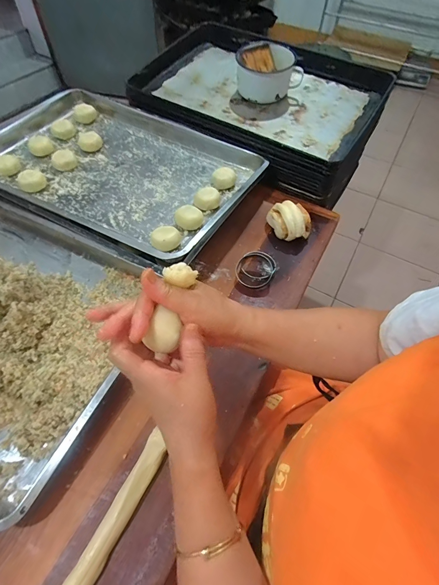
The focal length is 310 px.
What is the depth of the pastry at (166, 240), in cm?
57.2
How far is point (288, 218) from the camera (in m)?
0.619
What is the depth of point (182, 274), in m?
0.296
